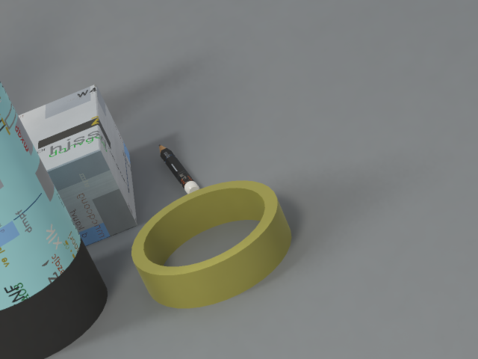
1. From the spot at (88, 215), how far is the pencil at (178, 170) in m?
0.072
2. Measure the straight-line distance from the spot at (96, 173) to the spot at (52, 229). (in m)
0.093
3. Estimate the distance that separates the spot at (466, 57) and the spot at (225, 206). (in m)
0.202
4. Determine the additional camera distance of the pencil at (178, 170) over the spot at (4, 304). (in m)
0.141
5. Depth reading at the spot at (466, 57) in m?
0.849
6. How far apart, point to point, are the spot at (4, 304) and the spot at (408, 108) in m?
0.289
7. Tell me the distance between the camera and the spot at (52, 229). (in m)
0.712
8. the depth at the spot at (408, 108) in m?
0.819
